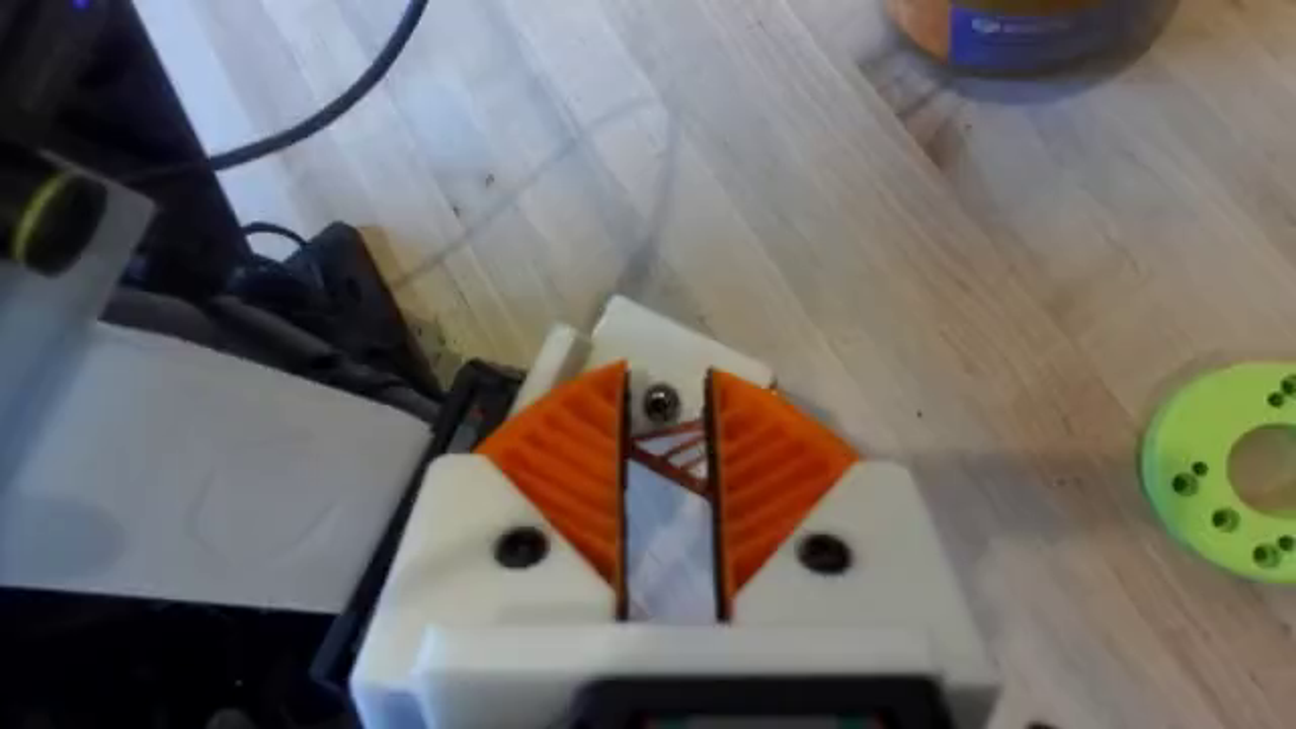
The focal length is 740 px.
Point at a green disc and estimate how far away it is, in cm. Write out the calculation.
Position in the image: (1236, 401)
Opposite edges: (1218, 371), (1218, 563)
Size in the image = 563 - 371 = 192 px
True size ≈ 7.9 cm
Distance = focal length × true size / size in the image = 740 × 7.9 / 192 = 30.4 cm
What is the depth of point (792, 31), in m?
0.39
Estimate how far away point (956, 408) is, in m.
0.35
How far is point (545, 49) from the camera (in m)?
0.43
